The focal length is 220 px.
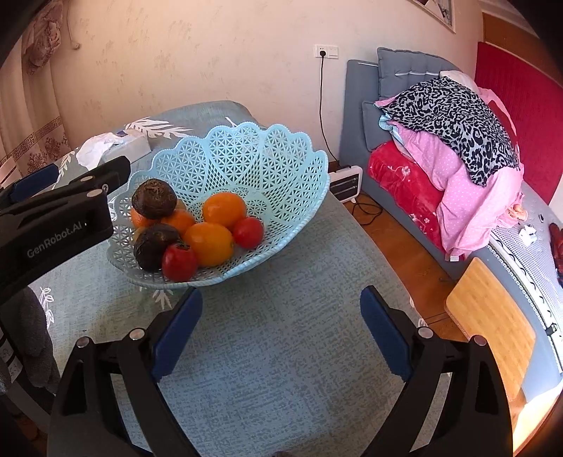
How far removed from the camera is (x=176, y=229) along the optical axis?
0.15m

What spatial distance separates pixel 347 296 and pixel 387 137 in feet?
4.37

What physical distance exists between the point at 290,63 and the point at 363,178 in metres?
0.89

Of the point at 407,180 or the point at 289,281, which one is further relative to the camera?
the point at 407,180

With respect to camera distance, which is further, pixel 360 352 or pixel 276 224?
pixel 276 224

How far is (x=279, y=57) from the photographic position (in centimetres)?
91.3

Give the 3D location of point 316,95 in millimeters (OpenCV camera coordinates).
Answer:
(242, -852, 1162)

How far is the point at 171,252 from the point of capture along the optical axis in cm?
13.6

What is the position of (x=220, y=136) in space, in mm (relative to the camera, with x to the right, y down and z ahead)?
(-73, -119, 248)

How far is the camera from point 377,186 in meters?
1.27

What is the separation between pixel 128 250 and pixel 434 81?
5.693ft

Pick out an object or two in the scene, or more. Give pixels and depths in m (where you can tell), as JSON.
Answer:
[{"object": "wooden board", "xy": [489, 323]}, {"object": "basket", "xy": [246, 158], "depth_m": 0.250}, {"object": "small white heater", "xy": [347, 183], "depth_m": 1.256}]

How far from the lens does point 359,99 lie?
1.14m

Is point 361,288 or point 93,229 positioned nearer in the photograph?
point 93,229

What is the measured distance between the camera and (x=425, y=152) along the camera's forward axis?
0.90 m

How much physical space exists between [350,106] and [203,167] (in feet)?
4.42

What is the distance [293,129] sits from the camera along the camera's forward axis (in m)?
1.27

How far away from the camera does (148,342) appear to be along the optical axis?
63 mm
